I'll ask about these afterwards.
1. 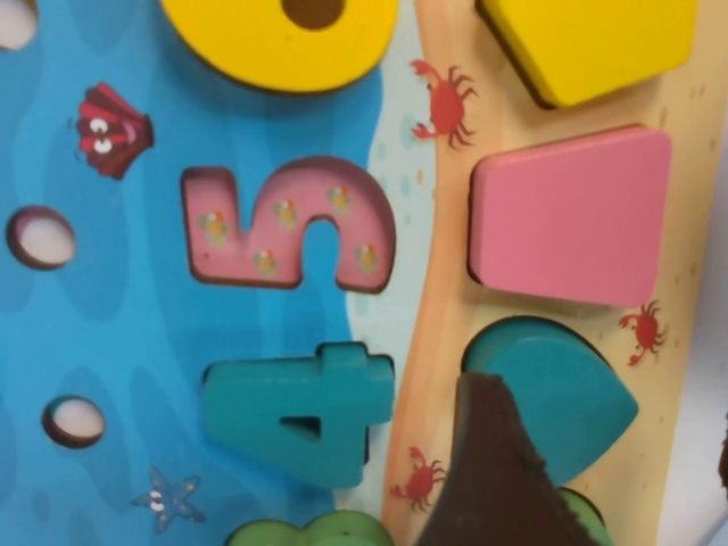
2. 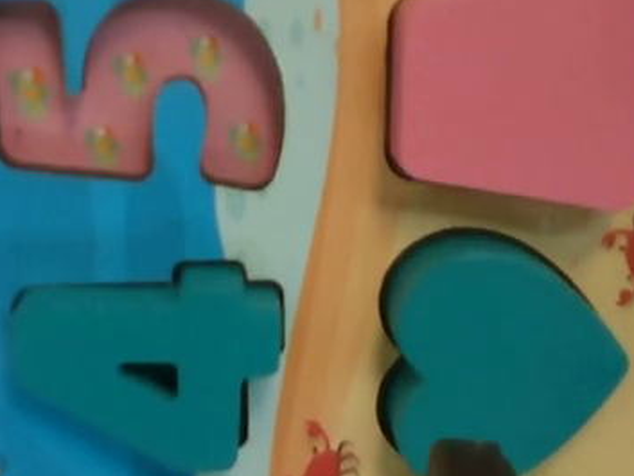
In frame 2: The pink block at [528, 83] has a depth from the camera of 14.7 centimeters.
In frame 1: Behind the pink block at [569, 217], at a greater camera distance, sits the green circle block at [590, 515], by 2.9 centimeters.
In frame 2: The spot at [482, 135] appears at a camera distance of 14.9 centimeters.
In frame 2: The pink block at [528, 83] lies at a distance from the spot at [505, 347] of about 3.8 centimeters.
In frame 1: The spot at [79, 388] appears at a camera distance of 14.3 centimeters.
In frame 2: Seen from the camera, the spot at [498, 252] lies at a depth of 15.6 centimeters.
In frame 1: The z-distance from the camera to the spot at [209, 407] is 13.8 centimeters.
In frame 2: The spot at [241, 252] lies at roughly 15.9 centimeters from the camera.
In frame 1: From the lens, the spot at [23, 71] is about 12.2 centimeters away.
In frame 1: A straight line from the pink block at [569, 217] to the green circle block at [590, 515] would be 7.2 centimeters long.
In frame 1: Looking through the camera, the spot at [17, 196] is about 12.9 centimeters away.
